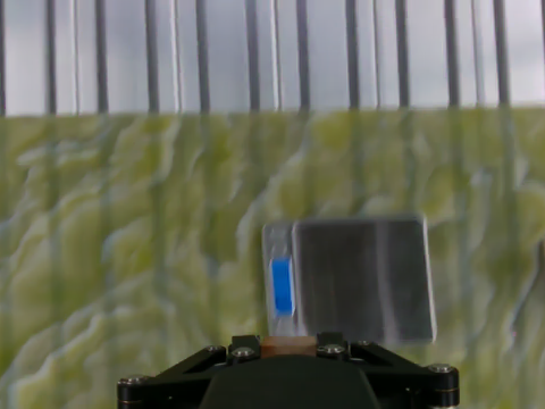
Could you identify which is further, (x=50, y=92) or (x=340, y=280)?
(x=50, y=92)

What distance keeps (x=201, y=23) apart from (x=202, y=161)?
11.2cm

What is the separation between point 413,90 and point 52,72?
0.29 m

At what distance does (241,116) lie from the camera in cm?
41.2

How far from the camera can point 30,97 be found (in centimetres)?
41.6

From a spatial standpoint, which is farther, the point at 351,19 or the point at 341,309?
the point at 351,19

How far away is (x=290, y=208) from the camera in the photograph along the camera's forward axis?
0.41 metres

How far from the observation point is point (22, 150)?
16.26 inches

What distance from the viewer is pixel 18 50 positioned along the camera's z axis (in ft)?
1.37

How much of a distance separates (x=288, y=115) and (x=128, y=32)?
14.4 cm

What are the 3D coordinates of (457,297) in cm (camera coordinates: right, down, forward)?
(14.7, 7.4, 40.2)

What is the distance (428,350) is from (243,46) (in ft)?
0.93

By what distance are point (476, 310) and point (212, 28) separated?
0.31m

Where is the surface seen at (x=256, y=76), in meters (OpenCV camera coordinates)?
(-0.013, -0.103, 0.415)

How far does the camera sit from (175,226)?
0.41 meters

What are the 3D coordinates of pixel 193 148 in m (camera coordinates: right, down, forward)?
(-0.063, -0.045, 0.411)

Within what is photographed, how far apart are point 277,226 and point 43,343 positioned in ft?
0.67

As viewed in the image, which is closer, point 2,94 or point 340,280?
point 340,280

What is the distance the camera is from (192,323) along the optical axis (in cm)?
40.4

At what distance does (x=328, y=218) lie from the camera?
0.40m

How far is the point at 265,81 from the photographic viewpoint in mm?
415
